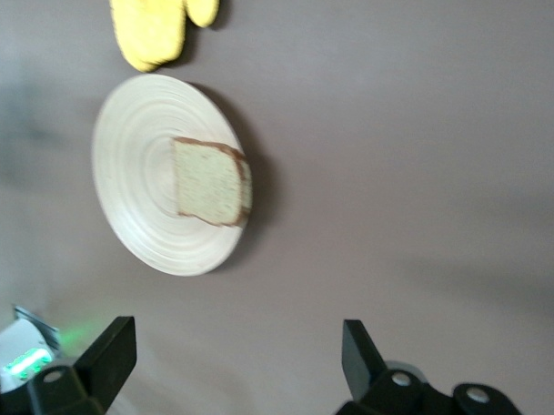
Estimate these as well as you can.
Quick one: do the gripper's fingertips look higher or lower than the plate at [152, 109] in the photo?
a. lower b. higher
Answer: a. lower
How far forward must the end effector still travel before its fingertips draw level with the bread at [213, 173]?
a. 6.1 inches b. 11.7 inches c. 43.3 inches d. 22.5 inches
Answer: b. 11.7 inches
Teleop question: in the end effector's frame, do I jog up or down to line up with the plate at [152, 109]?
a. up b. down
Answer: a. up
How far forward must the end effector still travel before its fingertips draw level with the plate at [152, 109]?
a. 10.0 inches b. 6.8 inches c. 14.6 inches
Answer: c. 14.6 inches
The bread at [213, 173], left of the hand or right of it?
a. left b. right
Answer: a. left
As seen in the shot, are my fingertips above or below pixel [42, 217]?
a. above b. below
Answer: b. below
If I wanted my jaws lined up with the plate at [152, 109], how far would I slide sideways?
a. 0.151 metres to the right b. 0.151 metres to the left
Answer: b. 0.151 metres to the left
